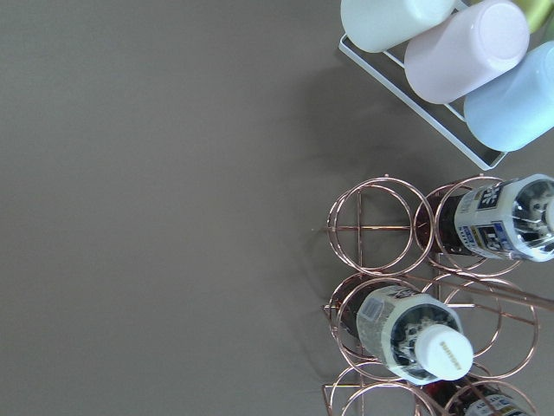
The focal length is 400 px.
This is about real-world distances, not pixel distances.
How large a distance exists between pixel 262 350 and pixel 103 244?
0.22 metres

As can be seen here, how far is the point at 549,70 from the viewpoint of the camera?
0.31m

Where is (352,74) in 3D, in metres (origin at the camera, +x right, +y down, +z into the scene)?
(0.088, -0.160, 0.473)

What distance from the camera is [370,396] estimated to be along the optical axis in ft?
1.48

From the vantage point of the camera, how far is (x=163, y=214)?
1.527ft

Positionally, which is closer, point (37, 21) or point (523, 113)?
point (523, 113)

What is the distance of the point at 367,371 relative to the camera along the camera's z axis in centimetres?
45.3

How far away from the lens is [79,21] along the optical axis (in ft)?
1.58

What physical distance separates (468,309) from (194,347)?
0.31 meters

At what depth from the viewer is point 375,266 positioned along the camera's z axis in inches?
18.10

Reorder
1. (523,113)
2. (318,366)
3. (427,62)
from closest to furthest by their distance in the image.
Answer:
1. (523,113)
2. (427,62)
3. (318,366)

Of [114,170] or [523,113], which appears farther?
[114,170]

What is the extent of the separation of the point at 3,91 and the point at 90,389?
14.29 inches

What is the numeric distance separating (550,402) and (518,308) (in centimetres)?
11.1

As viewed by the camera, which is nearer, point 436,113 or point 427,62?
point 427,62

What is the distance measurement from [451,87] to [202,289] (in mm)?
329

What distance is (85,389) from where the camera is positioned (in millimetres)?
454

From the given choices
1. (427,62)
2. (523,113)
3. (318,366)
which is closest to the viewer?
(523,113)

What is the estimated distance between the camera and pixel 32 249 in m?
0.46

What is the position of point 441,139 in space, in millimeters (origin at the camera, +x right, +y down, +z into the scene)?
(190, -82, 467)

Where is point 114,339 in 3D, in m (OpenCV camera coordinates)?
(-0.185, 0.146, 0.457)

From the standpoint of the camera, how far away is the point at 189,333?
1.499ft

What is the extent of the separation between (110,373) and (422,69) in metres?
0.46
